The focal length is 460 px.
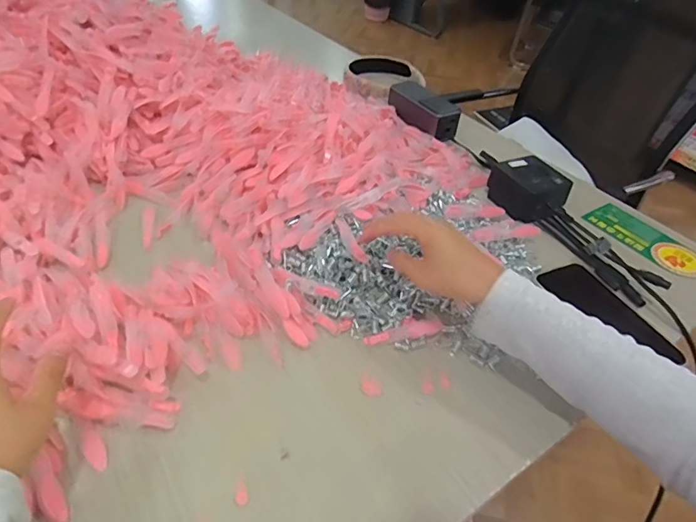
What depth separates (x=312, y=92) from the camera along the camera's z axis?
0.766m

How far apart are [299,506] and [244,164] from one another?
40.7 centimetres

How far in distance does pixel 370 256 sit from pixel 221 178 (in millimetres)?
227

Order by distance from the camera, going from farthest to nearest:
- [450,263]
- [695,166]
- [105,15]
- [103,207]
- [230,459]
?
[695,166] > [105,15] > [103,207] > [450,263] > [230,459]

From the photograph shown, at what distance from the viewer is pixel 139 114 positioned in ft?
2.013

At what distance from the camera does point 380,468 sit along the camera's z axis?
0.345 metres

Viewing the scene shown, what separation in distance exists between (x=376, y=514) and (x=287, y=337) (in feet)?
0.530

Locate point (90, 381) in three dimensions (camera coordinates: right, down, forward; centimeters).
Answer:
(-20.1, 9.4, 36.2)

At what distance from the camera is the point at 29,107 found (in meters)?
0.553

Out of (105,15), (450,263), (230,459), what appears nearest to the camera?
(230,459)

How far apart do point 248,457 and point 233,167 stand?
0.366 metres

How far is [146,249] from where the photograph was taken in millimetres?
501

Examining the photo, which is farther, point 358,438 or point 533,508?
point 533,508

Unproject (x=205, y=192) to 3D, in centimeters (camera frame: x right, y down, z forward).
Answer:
(-17.8, -8.6, 57.9)

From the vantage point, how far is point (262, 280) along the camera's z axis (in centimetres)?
43.8

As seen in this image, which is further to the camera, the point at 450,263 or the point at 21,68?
the point at 21,68

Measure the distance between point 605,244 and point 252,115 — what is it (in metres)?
0.458

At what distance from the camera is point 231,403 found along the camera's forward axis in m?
0.374

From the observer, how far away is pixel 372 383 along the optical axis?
397 mm

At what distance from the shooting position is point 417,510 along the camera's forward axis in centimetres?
32.6

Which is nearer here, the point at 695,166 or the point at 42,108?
the point at 42,108

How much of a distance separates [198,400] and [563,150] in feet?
3.486

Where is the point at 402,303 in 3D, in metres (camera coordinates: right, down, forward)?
(0.054, 0.042, 0.459)
